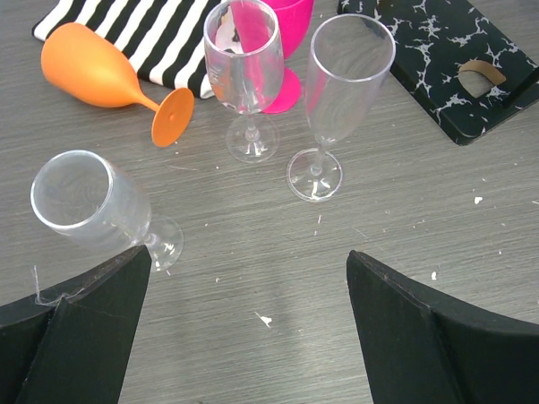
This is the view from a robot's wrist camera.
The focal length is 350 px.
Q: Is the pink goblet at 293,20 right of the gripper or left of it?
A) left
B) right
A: B)
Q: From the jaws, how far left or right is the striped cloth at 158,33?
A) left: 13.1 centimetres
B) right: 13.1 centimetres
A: A)
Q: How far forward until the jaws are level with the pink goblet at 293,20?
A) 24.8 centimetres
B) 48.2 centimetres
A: A)
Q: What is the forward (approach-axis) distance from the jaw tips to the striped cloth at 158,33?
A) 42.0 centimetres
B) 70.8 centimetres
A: A)
